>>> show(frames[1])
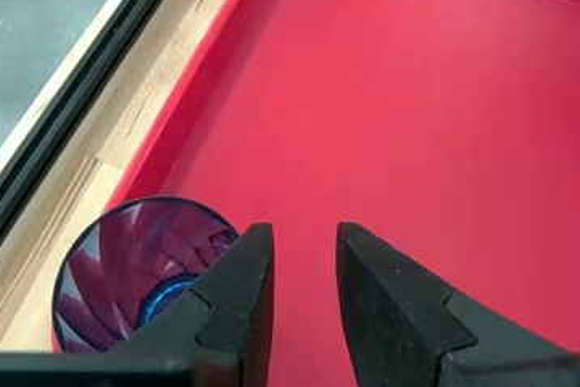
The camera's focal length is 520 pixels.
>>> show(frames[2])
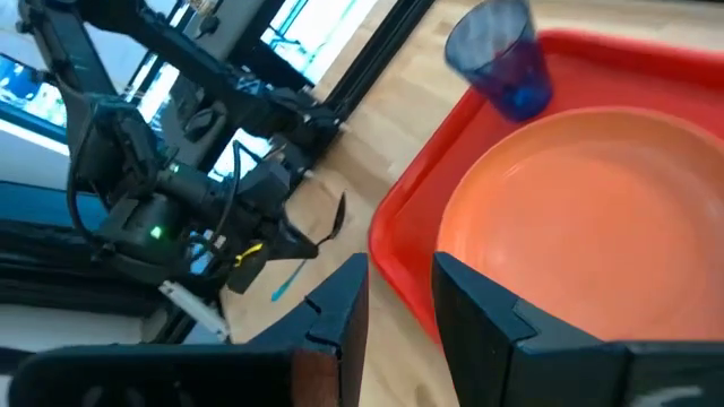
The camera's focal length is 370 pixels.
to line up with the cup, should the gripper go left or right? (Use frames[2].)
Right
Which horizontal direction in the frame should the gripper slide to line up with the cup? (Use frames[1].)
Left
